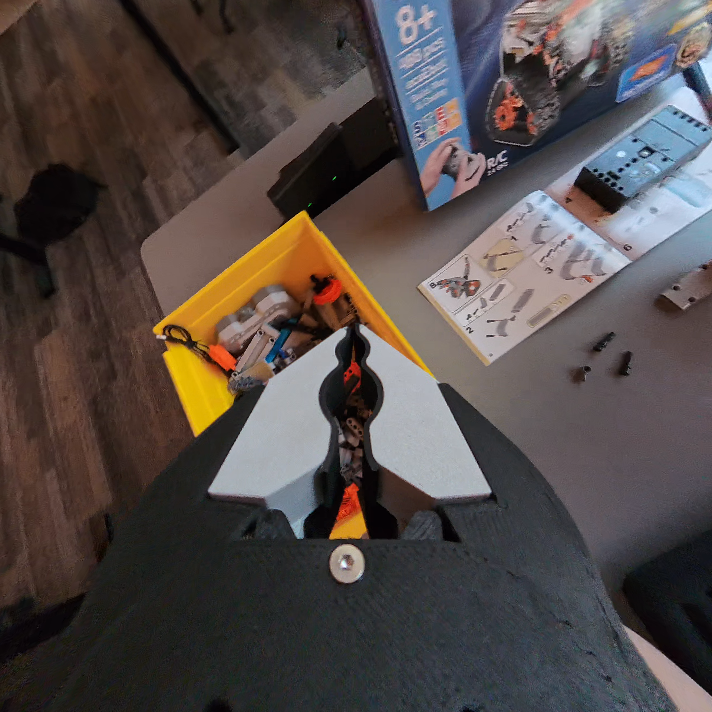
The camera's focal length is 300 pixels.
nearest to cam (the point at column 304, row 470|the point at column 75, row 102) ... The point at column 304, row 470.
the point at column 313, row 372–the point at column 304, row 470 distance ... 3.8 centimeters.
lens-to-point at column 632, row 342 distance ... 29.7 centimeters.
distance from camera to the point at column 313, row 372 ... 10.1 centimeters.
